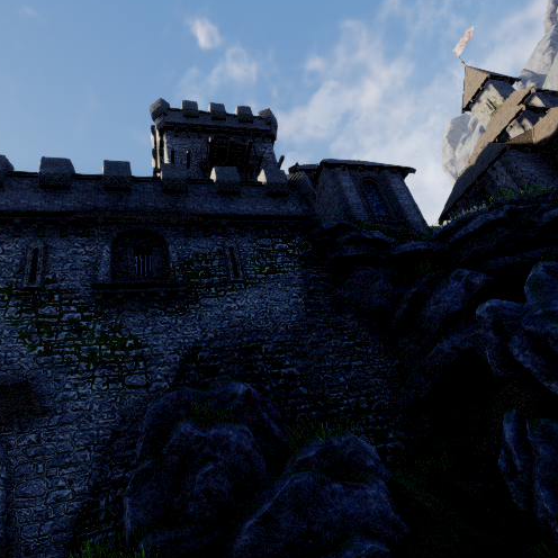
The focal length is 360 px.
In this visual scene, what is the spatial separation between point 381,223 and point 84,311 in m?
17.7

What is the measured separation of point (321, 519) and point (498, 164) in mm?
26803

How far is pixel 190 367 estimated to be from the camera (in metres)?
15.0

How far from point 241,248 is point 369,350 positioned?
27.8 feet

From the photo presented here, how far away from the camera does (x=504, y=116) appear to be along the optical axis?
3429 cm

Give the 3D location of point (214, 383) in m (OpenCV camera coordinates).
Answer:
(-2.48, 3.97, 13.24)

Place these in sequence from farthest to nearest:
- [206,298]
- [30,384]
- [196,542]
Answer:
[206,298] > [30,384] > [196,542]

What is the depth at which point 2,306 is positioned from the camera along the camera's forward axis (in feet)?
47.3

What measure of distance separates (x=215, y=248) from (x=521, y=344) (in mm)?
13803

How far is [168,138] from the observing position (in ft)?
104

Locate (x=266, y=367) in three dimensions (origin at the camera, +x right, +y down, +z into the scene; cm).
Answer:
(-60, 393, 1561)

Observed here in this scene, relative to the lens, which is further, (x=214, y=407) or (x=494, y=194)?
(x=494, y=194)

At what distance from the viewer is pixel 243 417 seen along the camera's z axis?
12025 mm

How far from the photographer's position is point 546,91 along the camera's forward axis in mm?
34735

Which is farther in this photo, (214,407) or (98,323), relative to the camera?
(98,323)

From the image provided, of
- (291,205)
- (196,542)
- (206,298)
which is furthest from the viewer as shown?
(291,205)

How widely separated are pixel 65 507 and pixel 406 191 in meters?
25.9

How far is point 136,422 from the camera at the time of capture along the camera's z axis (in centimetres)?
1288

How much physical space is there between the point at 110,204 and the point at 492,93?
4181 cm

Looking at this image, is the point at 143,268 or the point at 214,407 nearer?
the point at 214,407

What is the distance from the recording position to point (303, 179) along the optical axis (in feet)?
75.5

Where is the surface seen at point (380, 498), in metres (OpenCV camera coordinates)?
(2.61, 5.68, 9.02)

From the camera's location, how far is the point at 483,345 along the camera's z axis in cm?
1530
